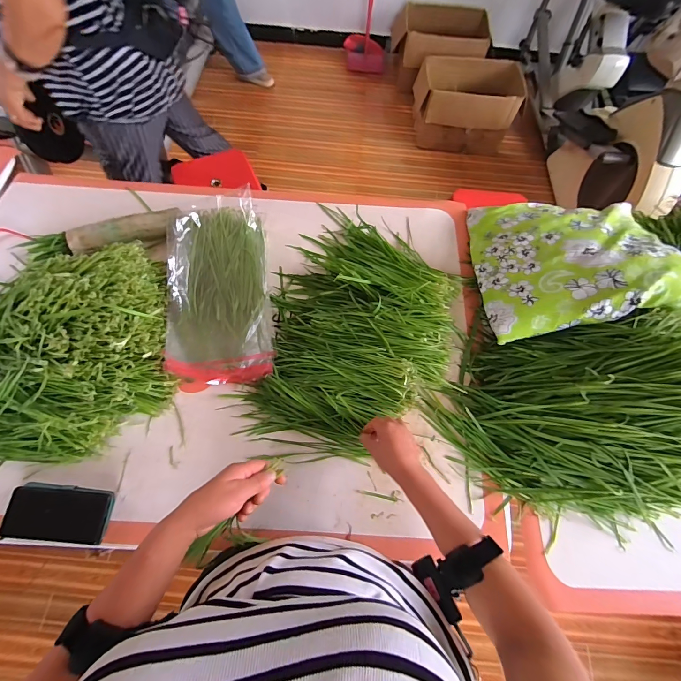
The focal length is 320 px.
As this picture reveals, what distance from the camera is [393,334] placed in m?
0.620

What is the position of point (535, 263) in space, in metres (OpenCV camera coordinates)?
(0.380, -0.149, 0.630)

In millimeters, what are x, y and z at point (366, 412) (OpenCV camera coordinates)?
(46, 130, 582)

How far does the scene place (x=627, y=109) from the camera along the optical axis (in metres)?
1.302

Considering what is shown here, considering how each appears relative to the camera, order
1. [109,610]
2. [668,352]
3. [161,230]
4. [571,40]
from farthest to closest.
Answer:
[571,40], [161,230], [668,352], [109,610]

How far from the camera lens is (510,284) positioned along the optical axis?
24.99 inches

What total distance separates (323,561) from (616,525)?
21.85 inches

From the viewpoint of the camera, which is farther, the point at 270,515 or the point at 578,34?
the point at 578,34

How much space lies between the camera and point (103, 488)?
21.83 inches

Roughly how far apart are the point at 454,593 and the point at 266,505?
32.2cm

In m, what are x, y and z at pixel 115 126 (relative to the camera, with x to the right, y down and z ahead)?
(-0.637, -0.605, 0.914)

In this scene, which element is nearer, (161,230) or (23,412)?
(23,412)

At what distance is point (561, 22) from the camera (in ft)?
5.829

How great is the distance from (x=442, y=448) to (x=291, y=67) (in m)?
2.516

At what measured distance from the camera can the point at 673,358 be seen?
488 millimetres

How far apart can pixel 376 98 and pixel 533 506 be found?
2344 millimetres

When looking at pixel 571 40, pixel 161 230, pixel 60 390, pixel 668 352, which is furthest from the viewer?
pixel 571 40

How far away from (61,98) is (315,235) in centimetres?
73.3

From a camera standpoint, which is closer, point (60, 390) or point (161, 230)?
point (60, 390)

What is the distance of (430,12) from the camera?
193.9 centimetres

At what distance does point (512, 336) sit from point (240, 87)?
7.424 ft

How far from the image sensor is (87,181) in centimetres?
149.1

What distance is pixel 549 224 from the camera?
2.204ft
